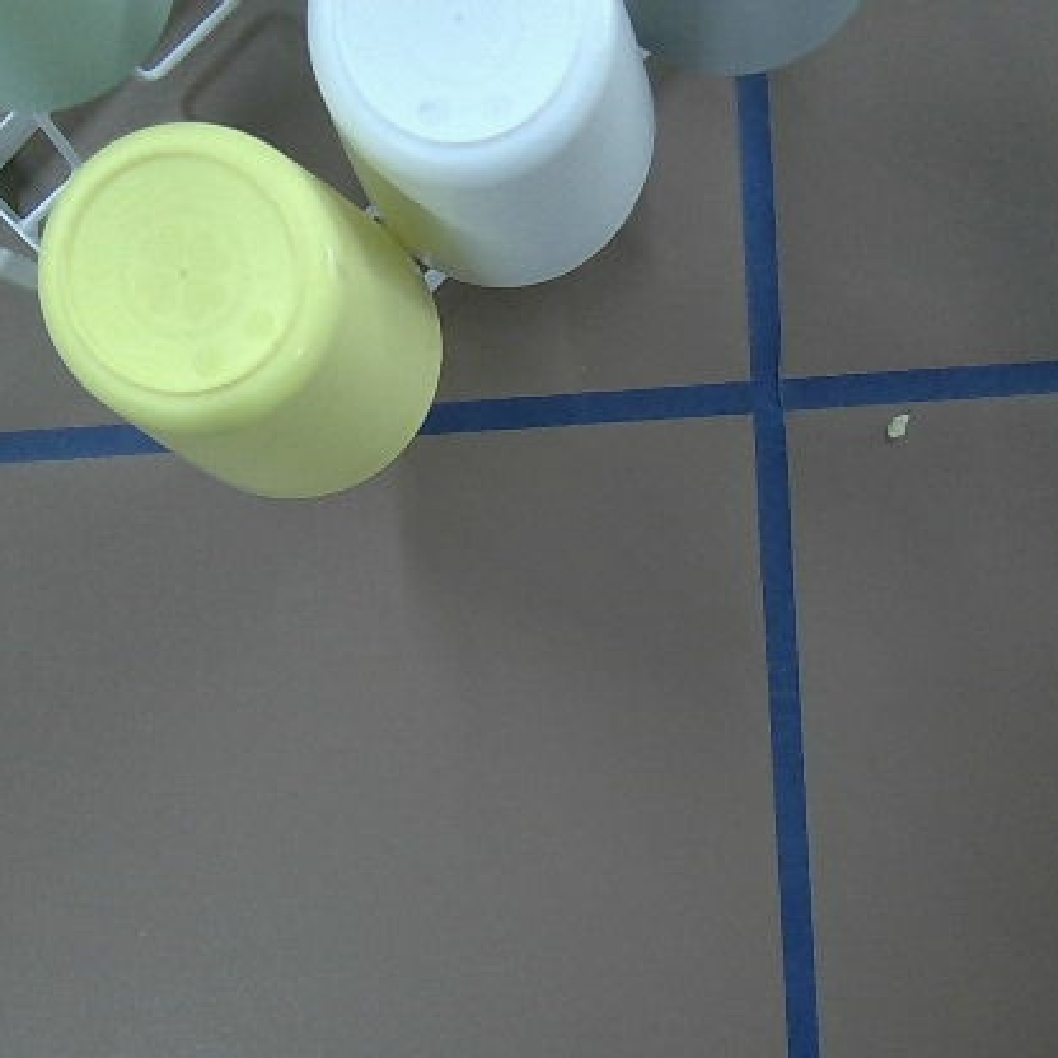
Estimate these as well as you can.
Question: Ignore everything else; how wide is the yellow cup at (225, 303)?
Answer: 5.7 cm

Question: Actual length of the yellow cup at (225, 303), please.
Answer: My estimate is 9.4 cm.

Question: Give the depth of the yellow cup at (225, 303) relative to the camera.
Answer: Roughly 21.7 cm from the viewpoint.

